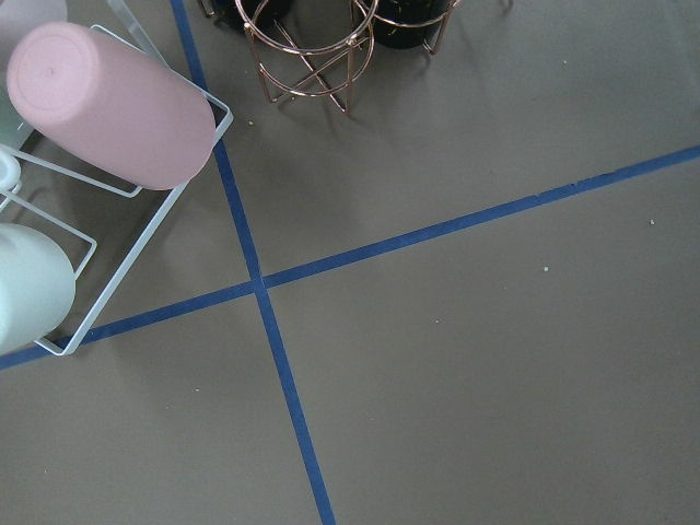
**What's the camera depth reading for point (x=202, y=433) in inches? A rough figure will do.**
15

**How far off is point (x=410, y=55) from point (x=281, y=198) in inches? A rough figure will do.**
6

**Report the point-to-point distance between point (x=202, y=433) and point (x=656, y=15). (in inches) A rough figure will do.**
20

**Please tell me the depth of point (x=430, y=400) as seen from the camera. (in inches) A rough figure will do.**
15

**Is point (x=410, y=55) more than 7 in from where the picture was taken? Answer yes or no.**
yes

